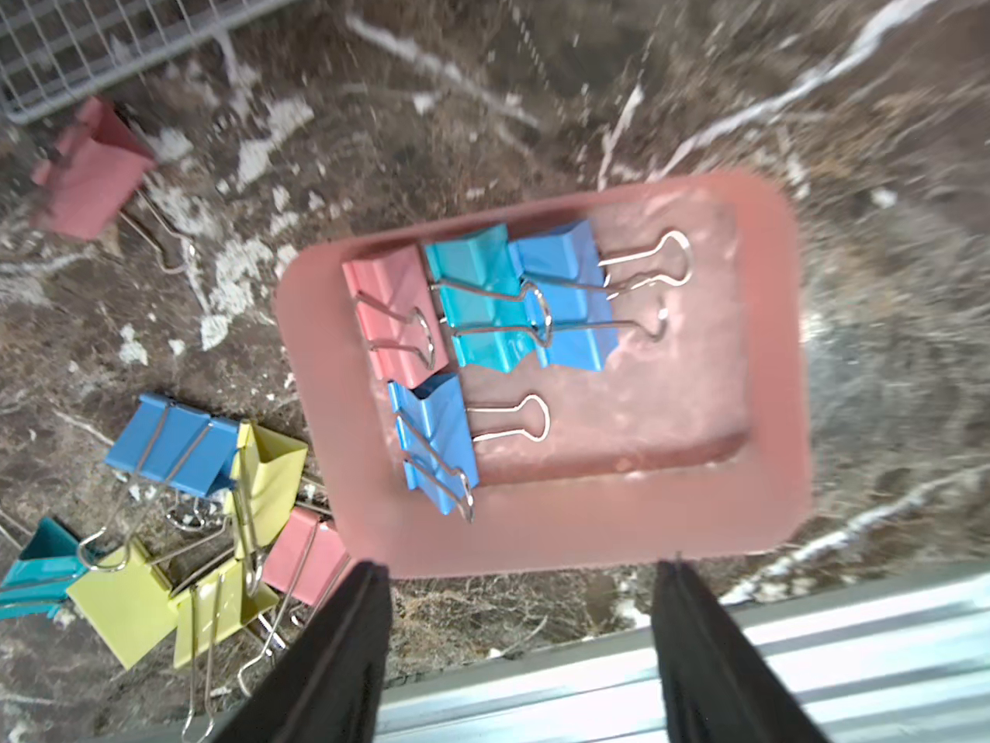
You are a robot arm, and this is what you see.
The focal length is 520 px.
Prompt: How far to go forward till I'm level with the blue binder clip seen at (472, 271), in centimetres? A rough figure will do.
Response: 11

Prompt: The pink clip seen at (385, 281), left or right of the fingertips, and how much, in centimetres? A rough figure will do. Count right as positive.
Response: -5

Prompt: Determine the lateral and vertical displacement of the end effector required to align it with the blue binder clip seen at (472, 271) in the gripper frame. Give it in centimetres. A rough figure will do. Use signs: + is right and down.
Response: [-2, -1]

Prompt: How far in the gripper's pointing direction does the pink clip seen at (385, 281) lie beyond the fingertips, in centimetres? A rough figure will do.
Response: 12

